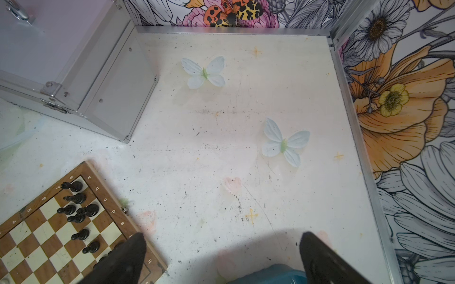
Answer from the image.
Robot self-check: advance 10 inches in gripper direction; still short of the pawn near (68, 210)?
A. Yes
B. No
B. No
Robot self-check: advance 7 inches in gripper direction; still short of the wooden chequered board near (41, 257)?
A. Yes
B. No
B. No
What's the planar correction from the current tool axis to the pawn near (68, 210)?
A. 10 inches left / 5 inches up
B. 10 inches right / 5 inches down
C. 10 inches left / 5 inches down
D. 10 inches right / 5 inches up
C. 10 inches left / 5 inches down
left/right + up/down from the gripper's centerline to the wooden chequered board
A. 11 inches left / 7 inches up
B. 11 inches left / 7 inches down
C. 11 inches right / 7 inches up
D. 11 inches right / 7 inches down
B. 11 inches left / 7 inches down
